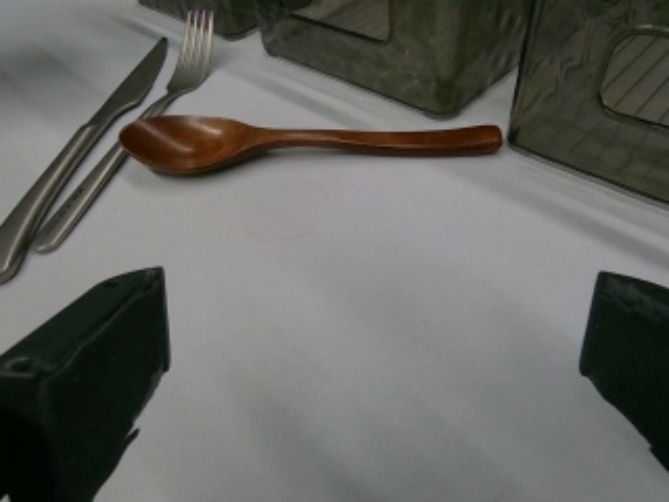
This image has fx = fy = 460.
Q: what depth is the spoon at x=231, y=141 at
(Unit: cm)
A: 21.7 centimetres.
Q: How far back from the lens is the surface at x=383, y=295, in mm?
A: 163 millimetres.
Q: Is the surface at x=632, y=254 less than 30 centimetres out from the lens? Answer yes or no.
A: Yes.
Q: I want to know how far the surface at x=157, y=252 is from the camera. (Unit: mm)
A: 191 millimetres.
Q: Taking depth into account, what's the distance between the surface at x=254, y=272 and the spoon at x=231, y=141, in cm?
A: 7.5 centimetres.
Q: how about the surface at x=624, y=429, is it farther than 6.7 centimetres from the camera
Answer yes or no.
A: Yes.
